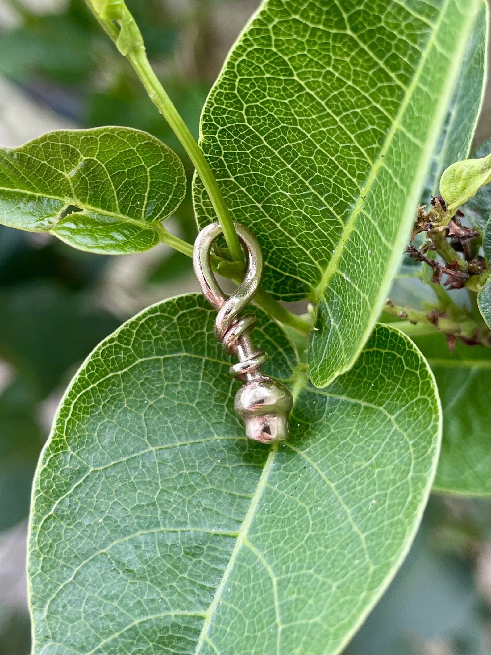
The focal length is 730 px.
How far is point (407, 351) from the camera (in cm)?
7.9
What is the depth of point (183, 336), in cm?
8.8
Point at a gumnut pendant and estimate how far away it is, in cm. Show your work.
Location: (237, 340)
Edge pixels: (214, 222), (271, 442)
Span in pixels = √((271 - 214)² + (442 - 222)²) = 227 px
Actual span ≈ 2.5 cm
Distance = focal length × actual span / span in pixels = 730 × 2.5 / 227 = 8.0 cm
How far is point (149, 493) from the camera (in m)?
0.081
